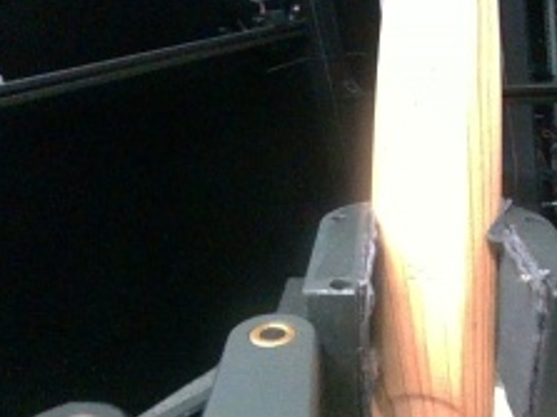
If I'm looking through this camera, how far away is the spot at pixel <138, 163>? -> 1295 mm
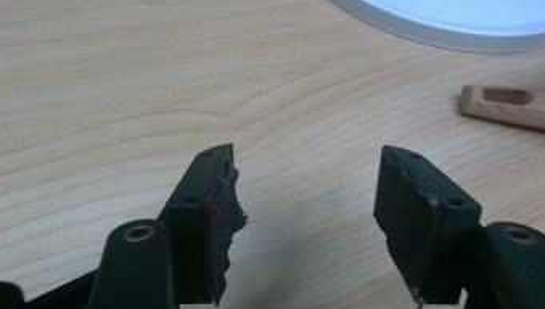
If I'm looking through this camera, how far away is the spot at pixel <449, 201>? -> 73 mm
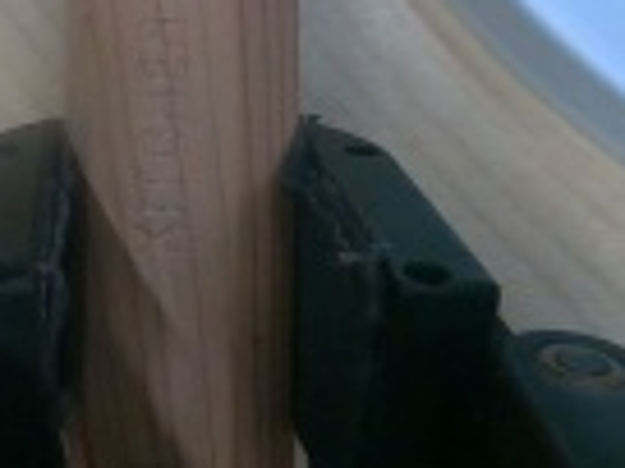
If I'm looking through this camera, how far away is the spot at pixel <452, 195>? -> 139 mm
